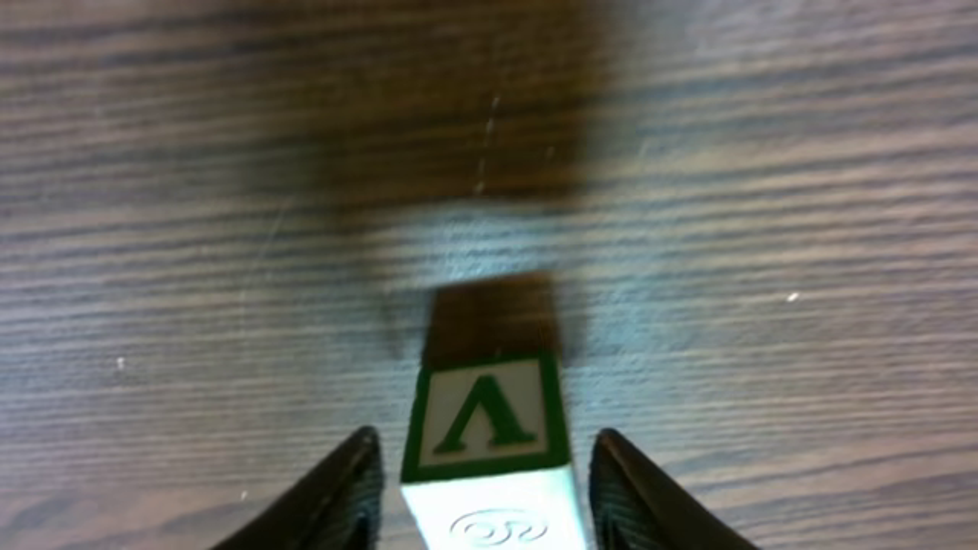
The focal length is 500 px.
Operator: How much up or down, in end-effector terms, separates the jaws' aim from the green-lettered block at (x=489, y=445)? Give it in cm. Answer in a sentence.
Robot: In the wrist camera image, the vertical offset of the green-lettered block at (x=489, y=445) from the gripper's pointing line is 0.7 cm up.
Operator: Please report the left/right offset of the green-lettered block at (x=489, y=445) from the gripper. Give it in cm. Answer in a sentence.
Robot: To be in line with the green-lettered block at (x=489, y=445), the fingertips should slide 0.1 cm right.
